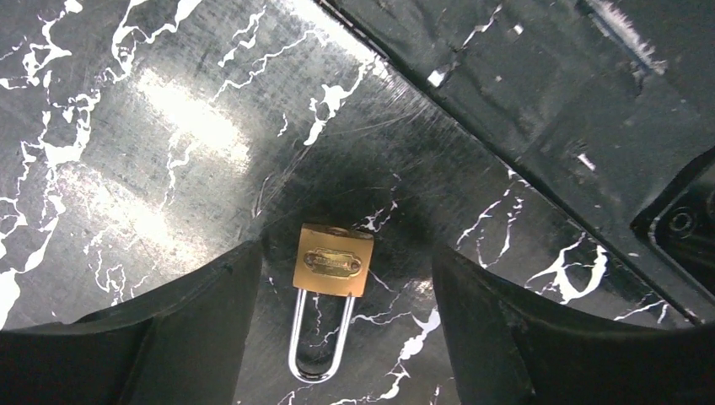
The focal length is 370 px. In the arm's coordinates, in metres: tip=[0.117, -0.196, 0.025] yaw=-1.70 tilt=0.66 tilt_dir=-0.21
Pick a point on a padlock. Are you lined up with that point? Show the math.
Padlock: at (334, 248)
Spot straight below the gripper: (345, 249)
Gap right in the picture ≈ -0.004 m
Gap up in the picture ≈ 0.000 m
Picture right, in the arm's axes = (cos(yaw), sin(yaw)) = (cos(-1.70), sin(-1.70)) = (-0.129, -0.992)
Picture up, in the arm's axes = (-sin(yaw), cos(yaw)) = (0.992, -0.129)
Move = gap right × picture right + gap up × picture up = -0.004 × (-0.129, -0.992) + 0.000 × (0.992, -0.129) = (0.001, 0.004) m
New position = tip + move = (0.117, -0.196) + (0.001, 0.004) = (0.118, -0.192) m
Distance to move = √(0.001² + 0.004²) = 0.004 m
Lined up (within 0.02 m)? 0.004 < 0.02, so yes
